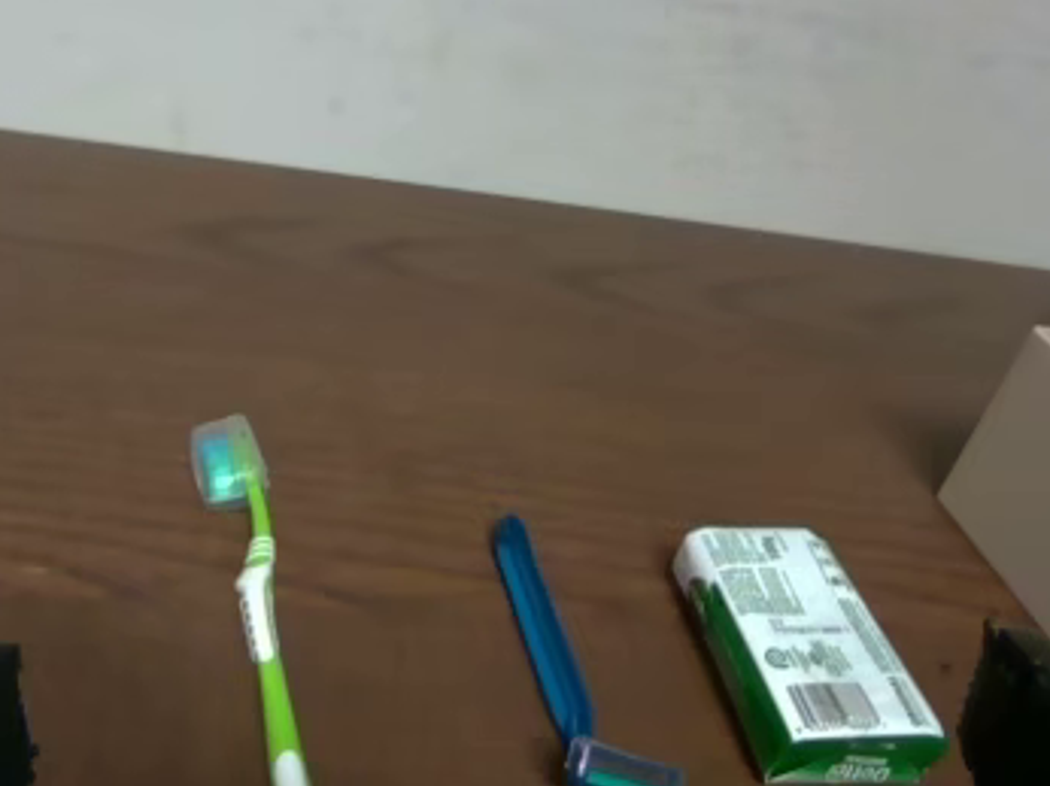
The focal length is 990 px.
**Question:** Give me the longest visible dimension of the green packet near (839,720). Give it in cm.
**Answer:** About 8.7 cm.

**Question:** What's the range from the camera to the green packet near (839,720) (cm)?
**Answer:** I'd estimate 28.5 cm.

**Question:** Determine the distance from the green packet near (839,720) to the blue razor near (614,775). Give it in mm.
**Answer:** Approximately 69 mm.

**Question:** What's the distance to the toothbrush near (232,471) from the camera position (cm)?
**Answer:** Estimated at 34.5 cm.

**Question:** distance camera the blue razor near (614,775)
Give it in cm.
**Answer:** Roughly 27.3 cm from the viewpoint.

